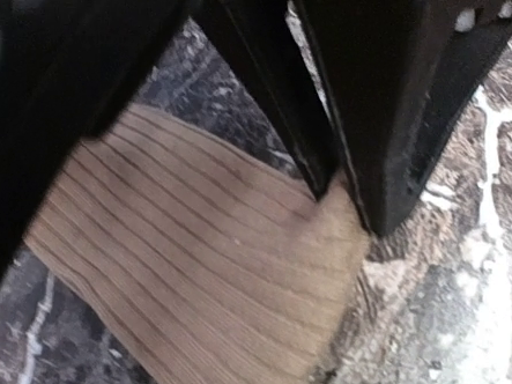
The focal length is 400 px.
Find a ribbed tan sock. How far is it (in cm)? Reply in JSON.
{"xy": [206, 256], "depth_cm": 12.5}
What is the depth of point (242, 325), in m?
0.11
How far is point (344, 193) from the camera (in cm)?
10.2
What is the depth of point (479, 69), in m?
0.07
